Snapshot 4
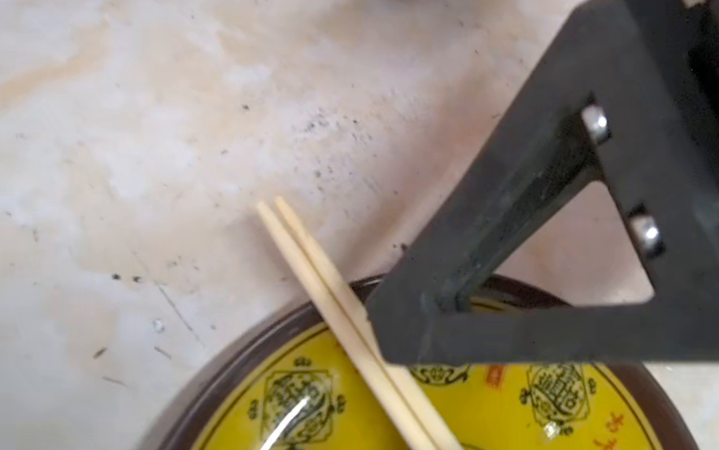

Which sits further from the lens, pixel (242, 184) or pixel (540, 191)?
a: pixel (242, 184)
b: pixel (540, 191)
a
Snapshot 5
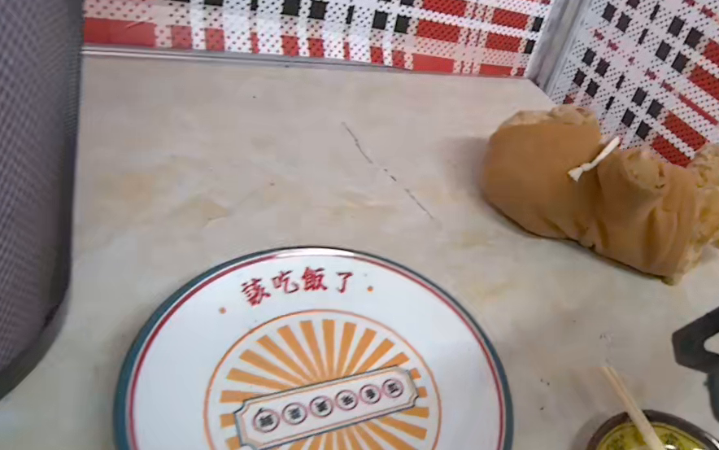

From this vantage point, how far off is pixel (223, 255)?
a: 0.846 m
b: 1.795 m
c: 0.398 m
c
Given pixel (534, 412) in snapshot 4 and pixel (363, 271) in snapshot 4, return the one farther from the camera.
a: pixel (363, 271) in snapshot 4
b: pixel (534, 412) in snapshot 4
a
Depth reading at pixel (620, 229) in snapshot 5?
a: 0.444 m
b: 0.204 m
a
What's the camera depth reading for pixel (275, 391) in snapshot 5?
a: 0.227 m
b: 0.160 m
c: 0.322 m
c
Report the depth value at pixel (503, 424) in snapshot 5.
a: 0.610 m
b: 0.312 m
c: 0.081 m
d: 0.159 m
b
